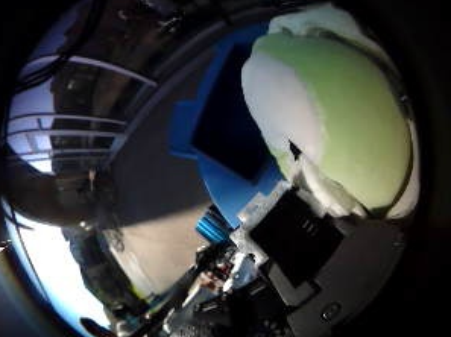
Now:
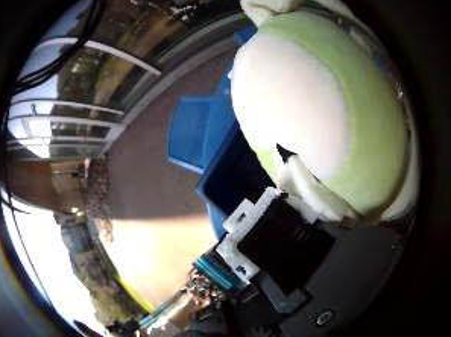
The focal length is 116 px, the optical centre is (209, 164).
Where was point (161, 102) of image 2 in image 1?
[160, 109]
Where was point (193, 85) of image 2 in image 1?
[186, 91]
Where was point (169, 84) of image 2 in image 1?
[165, 93]
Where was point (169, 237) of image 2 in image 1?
[178, 233]
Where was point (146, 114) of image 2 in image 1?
[147, 122]
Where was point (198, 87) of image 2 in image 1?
[190, 92]
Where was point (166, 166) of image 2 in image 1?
[170, 165]
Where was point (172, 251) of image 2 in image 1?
[182, 246]
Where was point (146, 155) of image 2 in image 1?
[151, 158]
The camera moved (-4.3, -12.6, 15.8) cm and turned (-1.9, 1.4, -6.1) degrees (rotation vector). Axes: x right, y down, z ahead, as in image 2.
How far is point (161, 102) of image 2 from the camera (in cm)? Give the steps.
Match in image 1: (160, 109)
Lens distortion: too large to triangulate
Depth ≈ 146.0 cm
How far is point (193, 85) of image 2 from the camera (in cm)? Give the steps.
Match in image 1: (186, 91)
Lens distortion: too large to triangulate
Depth ≈ 116.9 cm
